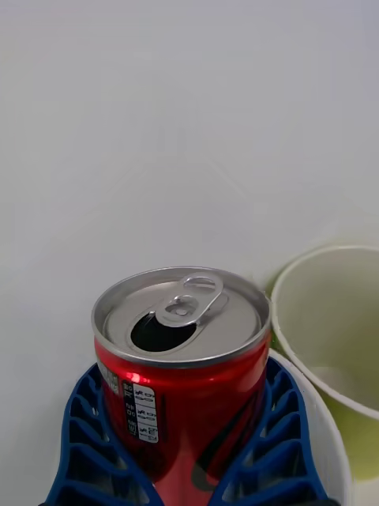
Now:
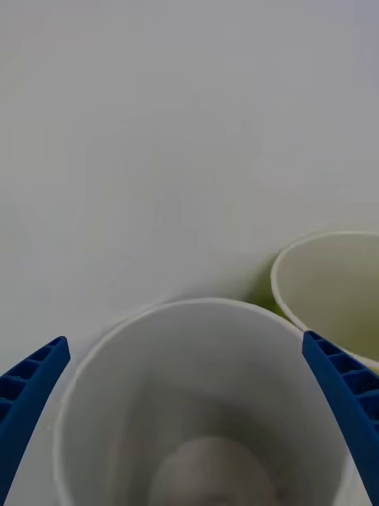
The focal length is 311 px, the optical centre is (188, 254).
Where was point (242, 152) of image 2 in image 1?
[236, 181]
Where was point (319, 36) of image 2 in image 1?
[323, 45]
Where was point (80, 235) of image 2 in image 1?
[64, 291]
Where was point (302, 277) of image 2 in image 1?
[302, 296]
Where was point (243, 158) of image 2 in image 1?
[238, 188]
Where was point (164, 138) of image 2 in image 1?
[149, 180]
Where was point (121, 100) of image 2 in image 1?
[97, 146]
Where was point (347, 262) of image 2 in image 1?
[349, 278]
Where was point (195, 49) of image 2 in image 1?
[180, 78]
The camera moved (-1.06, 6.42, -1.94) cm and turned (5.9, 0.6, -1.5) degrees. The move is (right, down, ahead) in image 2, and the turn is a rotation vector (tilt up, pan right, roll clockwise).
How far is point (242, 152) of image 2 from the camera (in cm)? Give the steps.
Same point in image 1: (236, 181)
Lens distortion: small
Corrected for the turn = (236, 181) rotated by (-5.9, -0.6, 1.5) degrees = (233, 215)
Parallax in y = 215 - 152 = 63 px
Pixels from centre = 215 - 254 = -39 px
Depth = (focal length × move down - pixels from centre × move ahead) / parallax = (311 × 6.42 - (-39) × (-1.94)) / 63 = (1996.62 - 75.66) / 63 = 1920.96 / 63 = 30.5 cm
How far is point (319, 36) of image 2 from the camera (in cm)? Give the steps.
Same point in image 1: (323, 45)
Lens distortion: small
Corrected for the turn = (323, 45) rotated by (-5.9, -0.6, 1.5) degrees = (316, 93)
Parallax in y = 93 - 36 = 57 px
Pixels from centre = 93 - 254 = -161 px
Depth = (focal length × move down - pixels from centre × move ahead) / parallax = (311 × 6.42 - (-161) × (-1.94)) / 57 = (1996.62 - 312.34) / 57 = 1684.28 / 57 = 29.5 cm
